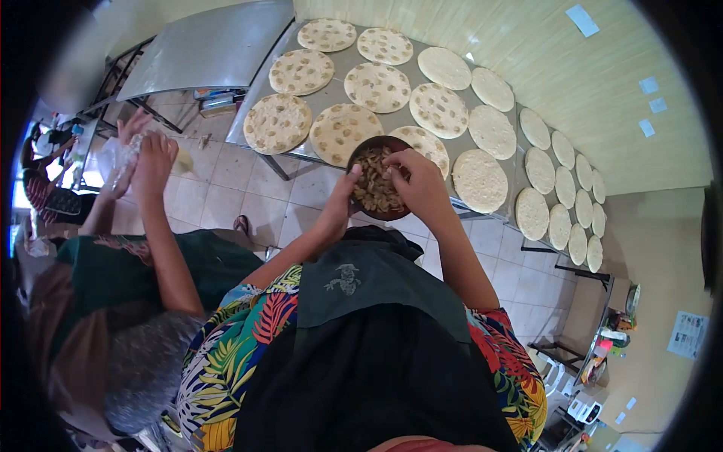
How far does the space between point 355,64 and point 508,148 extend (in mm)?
590

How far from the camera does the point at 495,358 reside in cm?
18.5

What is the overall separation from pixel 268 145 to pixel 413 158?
0.430 metres

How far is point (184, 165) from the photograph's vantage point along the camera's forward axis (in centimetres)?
33.1

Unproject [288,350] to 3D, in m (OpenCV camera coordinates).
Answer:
(-0.065, 0.094, 0.170)

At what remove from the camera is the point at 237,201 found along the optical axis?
1.268 metres

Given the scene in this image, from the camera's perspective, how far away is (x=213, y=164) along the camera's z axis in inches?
49.25

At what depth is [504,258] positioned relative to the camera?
58.00 inches

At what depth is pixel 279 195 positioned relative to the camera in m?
1.300

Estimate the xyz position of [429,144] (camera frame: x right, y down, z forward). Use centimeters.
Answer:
(18.2, -26.7, 61.0)

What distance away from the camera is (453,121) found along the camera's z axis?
616mm

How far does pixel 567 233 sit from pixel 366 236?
944 mm

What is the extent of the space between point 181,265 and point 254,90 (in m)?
0.596

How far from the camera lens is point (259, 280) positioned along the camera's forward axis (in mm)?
335

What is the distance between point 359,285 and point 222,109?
5.289 ft

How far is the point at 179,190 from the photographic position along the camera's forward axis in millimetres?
1207

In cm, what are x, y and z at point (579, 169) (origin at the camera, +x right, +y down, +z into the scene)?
(109.1, -34.8, 76.4)
